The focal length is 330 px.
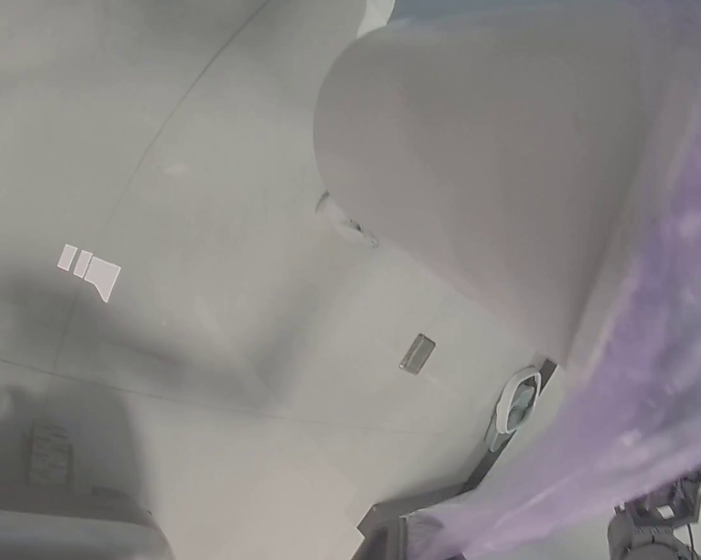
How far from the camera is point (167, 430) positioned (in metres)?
0.536

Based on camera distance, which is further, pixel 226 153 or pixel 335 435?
pixel 335 435

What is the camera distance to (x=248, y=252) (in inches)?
21.62

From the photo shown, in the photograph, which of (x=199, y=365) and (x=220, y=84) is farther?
(x=199, y=365)

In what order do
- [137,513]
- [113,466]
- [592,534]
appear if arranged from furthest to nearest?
[592,534] > [113,466] > [137,513]

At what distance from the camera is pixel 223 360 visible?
575 millimetres

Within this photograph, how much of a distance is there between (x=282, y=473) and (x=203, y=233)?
0.620 metres

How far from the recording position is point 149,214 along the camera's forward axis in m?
0.439

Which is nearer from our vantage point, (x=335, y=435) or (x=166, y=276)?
(x=166, y=276)

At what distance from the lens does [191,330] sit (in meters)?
0.525

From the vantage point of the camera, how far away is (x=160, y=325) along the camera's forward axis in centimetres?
49.1

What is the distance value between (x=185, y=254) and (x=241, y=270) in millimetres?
97

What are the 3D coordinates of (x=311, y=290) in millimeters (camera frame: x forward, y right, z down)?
(650, -75, 19)

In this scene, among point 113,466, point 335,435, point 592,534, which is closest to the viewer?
point 113,466

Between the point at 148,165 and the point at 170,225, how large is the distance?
0.087 metres

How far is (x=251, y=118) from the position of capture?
18.92 inches

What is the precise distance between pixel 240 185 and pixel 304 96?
173 mm

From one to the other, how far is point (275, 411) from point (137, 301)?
0.372m

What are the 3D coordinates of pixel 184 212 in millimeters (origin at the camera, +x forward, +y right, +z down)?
(470, -239, -102)

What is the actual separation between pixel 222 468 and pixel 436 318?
2.245ft

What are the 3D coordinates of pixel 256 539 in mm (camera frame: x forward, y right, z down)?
(775, -304, 733)

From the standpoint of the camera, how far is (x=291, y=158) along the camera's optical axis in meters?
0.541

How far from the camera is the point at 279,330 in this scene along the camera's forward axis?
2.080 feet
